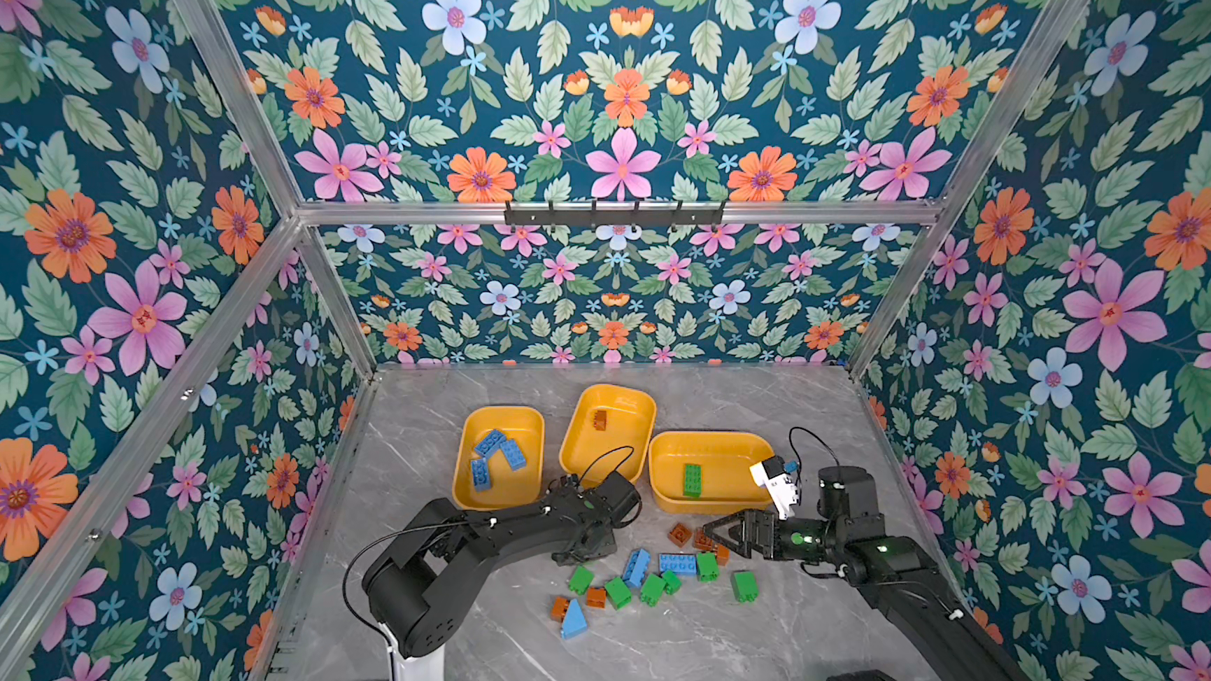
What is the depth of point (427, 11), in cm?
71.8
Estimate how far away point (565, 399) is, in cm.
115.8
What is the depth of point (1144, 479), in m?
0.630
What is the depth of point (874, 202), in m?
0.945
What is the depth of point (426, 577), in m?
0.486
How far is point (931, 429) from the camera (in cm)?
100.9
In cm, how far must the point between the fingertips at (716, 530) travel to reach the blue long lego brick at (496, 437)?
49.4
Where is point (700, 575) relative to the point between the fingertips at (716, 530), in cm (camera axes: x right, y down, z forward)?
0.0, 10.3, 10.7
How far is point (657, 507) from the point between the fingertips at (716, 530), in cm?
20.1
